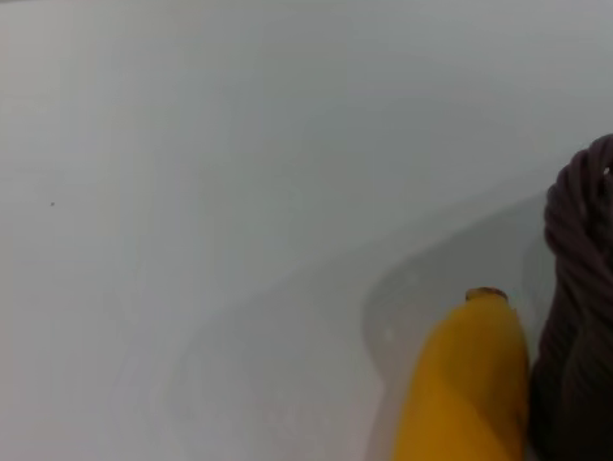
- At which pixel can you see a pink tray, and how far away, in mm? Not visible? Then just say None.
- None
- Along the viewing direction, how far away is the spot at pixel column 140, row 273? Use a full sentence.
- The range from the camera to the spot at pixel column 140, row 273 is 296 mm.
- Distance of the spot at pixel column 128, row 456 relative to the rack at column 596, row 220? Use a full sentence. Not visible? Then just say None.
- None
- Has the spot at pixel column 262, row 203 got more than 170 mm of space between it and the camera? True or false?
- true
